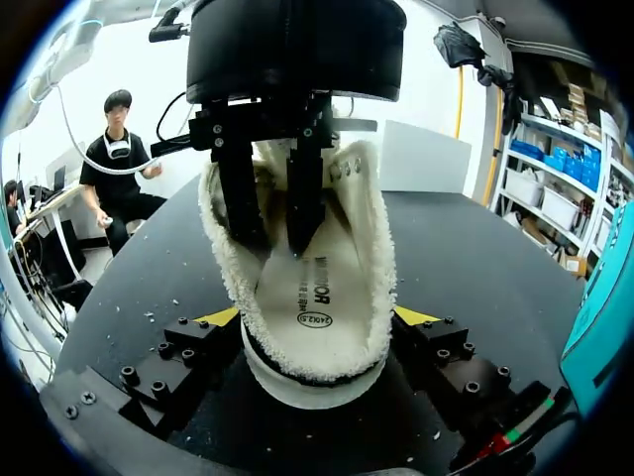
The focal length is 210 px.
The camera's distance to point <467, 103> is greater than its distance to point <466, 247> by 1026 mm.
